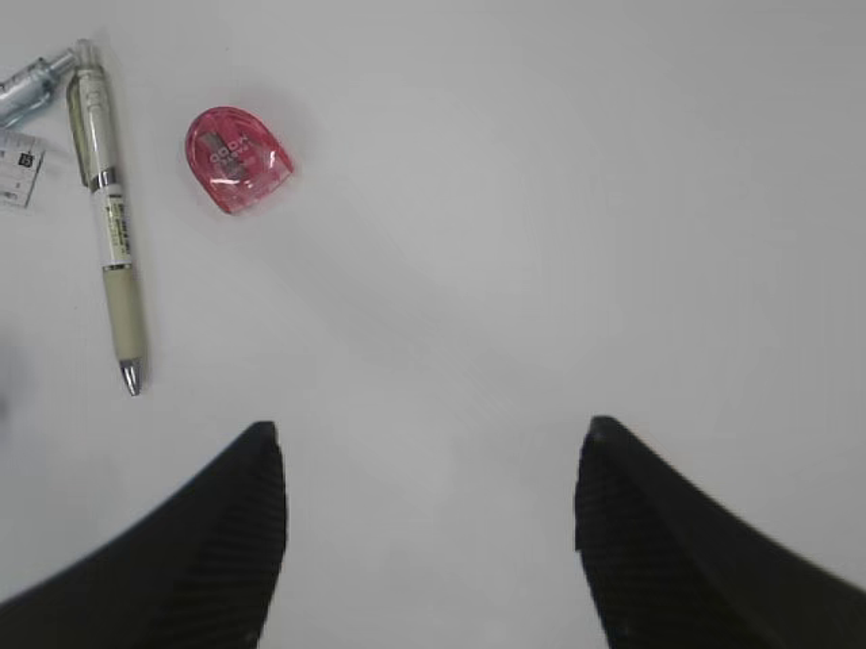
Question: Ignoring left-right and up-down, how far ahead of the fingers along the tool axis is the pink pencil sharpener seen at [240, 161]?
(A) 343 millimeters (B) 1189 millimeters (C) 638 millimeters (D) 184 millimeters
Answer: D

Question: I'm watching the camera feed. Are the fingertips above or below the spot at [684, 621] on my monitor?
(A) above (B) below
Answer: A

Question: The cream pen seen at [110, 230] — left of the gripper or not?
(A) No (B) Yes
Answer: B

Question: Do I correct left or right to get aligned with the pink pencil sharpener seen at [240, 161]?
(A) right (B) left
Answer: B

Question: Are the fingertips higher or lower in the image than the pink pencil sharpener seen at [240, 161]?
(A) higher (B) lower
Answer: B

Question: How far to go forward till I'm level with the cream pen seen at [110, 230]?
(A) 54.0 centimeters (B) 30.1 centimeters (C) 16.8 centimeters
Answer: C

